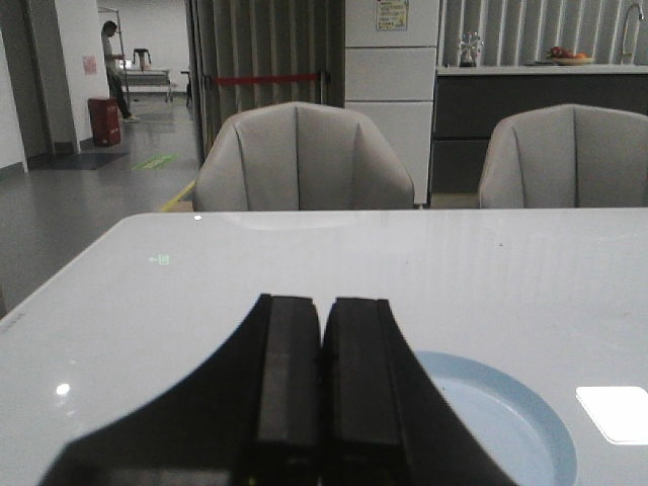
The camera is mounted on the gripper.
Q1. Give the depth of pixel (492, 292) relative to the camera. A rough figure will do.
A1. 60 cm

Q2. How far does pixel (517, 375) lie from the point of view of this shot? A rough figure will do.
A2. 45 cm

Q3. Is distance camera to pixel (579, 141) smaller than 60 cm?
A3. no

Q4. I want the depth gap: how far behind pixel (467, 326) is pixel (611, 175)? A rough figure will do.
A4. 56 cm

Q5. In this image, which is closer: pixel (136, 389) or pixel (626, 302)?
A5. pixel (136, 389)

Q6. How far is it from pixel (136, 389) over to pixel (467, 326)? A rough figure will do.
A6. 33 cm

